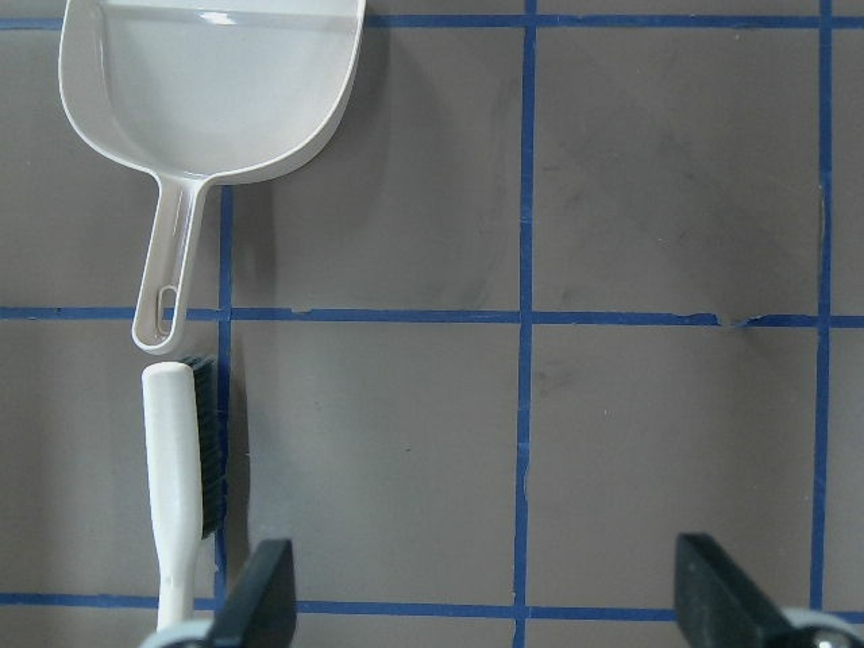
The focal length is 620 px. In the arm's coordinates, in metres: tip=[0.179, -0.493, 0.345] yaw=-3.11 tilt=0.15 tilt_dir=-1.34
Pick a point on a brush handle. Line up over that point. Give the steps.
Brush handle: at (166, 381)
Going straight down, the gripper lands at: (465, 418)
Gap right in the picture ≈ -0.217 m
Gap up in the picture ≈ 0.037 m
Picture right, in the arm's axes = (cos(yaw), sin(yaw)) = (cos(-3.11), sin(-3.11)) = (-1.000, -0.032)
Picture up, in the arm's axes = (-sin(yaw), cos(yaw)) = (0.032, -1.000)
Move = gap right × picture right + gap up × picture up = -0.217 × (-1.000, -0.032) + 0.037 × (0.032, -1.000) = (0.218, -0.030) m
New position = tip + move = (0.179, -0.493) + (0.218, -0.030) = (0.397, -0.523) m
Length of the move = √(0.218² + (-0.030)²) = 0.220 m
Already lined up (within 0.02 m)? 0.220 ≥ 0.02, so no
